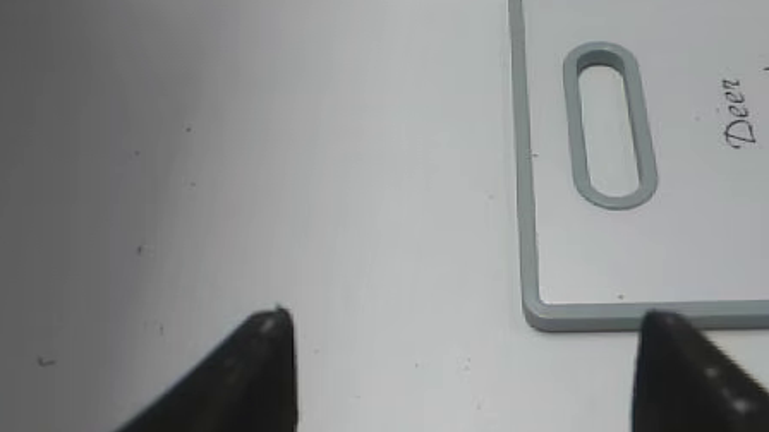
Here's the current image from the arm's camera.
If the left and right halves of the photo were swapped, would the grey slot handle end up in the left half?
yes
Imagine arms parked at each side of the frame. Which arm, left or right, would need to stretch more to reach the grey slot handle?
left
